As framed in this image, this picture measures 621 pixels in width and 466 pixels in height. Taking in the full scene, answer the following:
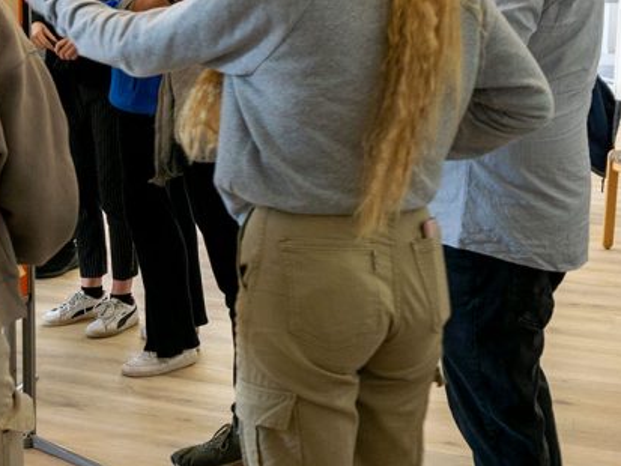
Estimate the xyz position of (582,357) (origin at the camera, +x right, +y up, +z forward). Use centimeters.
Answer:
(89, -41, 417)

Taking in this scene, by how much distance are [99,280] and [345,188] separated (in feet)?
9.90

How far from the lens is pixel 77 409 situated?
3.54m

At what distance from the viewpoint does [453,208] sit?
88.2 inches

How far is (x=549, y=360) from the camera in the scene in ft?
13.5

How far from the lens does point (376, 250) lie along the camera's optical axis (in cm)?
167

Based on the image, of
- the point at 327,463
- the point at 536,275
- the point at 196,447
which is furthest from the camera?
the point at 196,447

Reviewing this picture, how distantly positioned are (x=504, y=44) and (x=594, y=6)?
0.51 m

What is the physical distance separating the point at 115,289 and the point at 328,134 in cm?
286

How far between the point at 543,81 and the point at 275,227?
482 millimetres

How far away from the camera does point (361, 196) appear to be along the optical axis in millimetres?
1635

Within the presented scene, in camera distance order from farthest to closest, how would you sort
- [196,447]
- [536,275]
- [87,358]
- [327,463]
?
[87,358] → [196,447] → [536,275] → [327,463]

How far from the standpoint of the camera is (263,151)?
5.42 ft

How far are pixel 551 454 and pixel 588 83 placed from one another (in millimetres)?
821

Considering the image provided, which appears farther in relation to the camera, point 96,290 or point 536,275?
point 96,290

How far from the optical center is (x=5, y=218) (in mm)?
1735

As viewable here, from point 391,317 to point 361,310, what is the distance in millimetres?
56

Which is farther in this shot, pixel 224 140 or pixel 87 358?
pixel 87 358

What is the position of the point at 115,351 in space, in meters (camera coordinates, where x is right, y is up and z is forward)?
(-0.66, -0.39, 4.10)

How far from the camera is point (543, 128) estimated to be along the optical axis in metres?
2.11

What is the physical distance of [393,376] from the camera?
175 centimetres

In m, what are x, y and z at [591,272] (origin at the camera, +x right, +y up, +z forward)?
(1.18, -0.17, 5.34)
